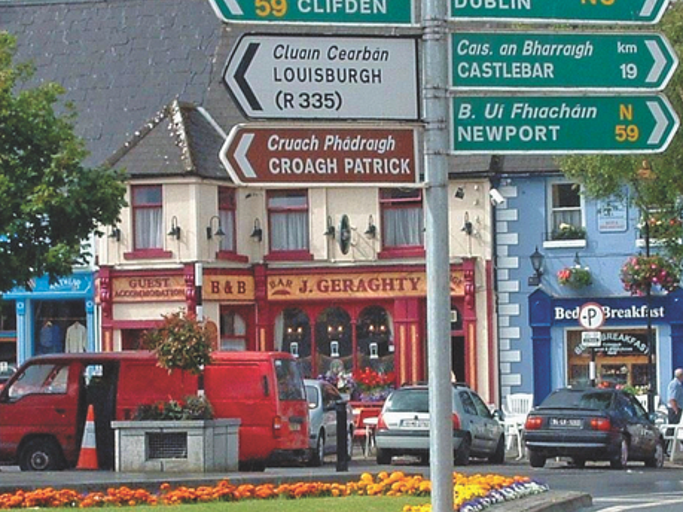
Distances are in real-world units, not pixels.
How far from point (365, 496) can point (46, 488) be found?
347 centimetres

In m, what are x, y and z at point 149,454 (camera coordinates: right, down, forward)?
(-2.67, 2.77, 27.63)

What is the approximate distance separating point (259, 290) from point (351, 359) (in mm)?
2929

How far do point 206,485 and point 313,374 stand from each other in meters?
27.4

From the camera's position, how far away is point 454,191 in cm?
4981

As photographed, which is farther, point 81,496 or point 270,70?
point 81,496

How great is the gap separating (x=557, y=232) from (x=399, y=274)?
164 inches

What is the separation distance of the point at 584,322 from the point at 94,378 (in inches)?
554

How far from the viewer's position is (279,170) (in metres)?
9.74

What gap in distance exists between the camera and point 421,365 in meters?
50.1

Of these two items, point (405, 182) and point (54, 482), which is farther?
point (54, 482)

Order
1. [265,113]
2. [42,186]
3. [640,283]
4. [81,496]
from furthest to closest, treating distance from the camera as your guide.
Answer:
[640,283], [42,186], [81,496], [265,113]

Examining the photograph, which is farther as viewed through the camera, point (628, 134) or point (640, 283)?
point (640, 283)

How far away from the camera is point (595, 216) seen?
48.4 metres

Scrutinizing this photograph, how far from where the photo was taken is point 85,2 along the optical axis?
180 feet

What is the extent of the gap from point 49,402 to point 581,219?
72.0ft

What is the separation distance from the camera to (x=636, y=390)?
4704 cm

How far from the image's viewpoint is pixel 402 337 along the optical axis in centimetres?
4995

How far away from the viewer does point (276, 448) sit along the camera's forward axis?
30.3 meters

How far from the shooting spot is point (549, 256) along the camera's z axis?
160 ft

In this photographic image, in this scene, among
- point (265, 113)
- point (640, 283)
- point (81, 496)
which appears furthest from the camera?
point (640, 283)

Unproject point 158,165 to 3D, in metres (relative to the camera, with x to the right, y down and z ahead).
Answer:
(-4.49, -2.21, 48.59)

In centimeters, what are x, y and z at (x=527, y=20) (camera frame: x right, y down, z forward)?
(94, -119, 997)
